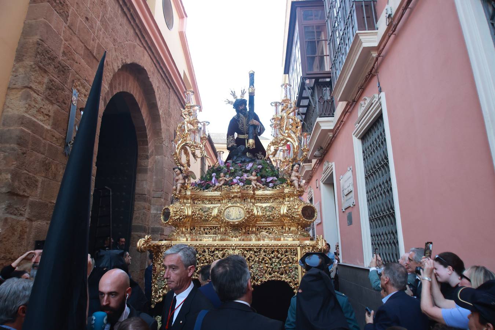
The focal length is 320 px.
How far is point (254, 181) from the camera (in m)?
3.842
